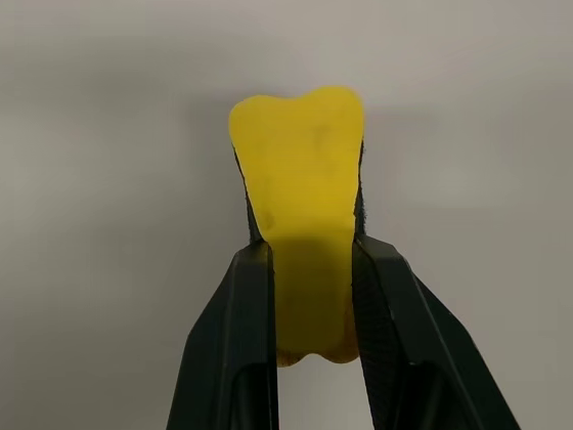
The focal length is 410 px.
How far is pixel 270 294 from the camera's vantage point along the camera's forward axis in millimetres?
72

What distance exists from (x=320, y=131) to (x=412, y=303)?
0.049 meters

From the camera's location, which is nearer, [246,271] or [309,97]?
[246,271]

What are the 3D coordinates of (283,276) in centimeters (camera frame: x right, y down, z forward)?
(-0.1, 1.4, 9.0)

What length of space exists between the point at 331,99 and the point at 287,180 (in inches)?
1.01

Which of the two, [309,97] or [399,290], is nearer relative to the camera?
[399,290]

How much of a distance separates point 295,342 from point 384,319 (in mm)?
27

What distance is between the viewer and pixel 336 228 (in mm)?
93

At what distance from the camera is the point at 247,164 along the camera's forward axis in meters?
0.096

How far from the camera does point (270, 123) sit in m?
0.100

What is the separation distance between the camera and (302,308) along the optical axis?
91 millimetres

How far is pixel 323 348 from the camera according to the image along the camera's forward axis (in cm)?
9.2

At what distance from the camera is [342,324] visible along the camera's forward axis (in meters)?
0.092

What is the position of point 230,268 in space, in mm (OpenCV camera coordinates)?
(-11, 11, 79)

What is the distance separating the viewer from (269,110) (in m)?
0.101

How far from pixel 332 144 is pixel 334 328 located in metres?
0.044

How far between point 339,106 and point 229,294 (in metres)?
0.057

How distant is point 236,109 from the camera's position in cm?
10.1

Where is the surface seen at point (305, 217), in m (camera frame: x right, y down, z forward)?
(0.004, 0.001, 0.093)
